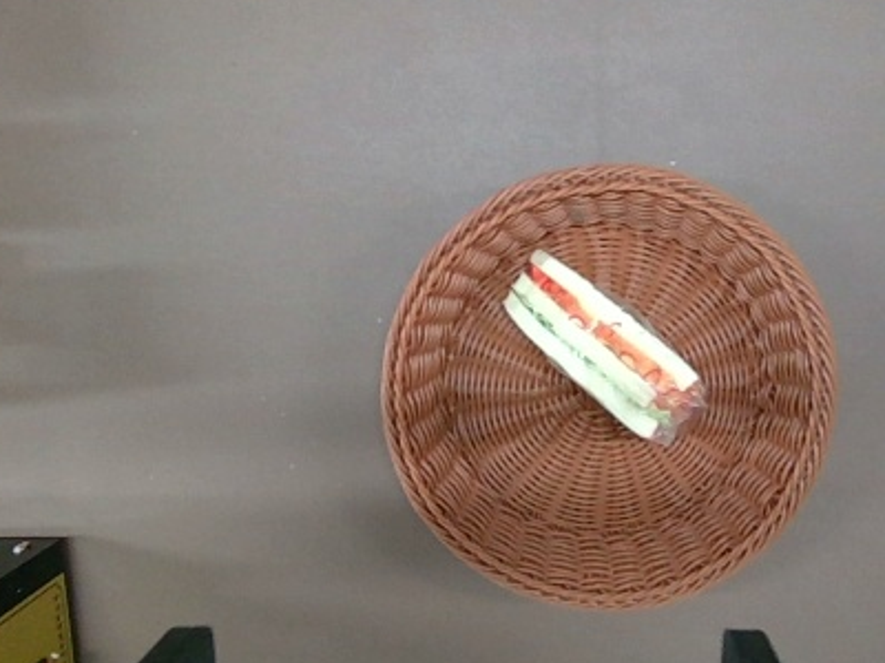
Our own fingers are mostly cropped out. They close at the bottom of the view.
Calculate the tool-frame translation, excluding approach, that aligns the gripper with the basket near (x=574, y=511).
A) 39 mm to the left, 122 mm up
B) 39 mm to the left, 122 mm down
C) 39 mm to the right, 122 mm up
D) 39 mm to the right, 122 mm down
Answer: D) 39 mm to the right, 122 mm down
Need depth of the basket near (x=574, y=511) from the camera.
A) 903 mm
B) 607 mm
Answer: B) 607 mm
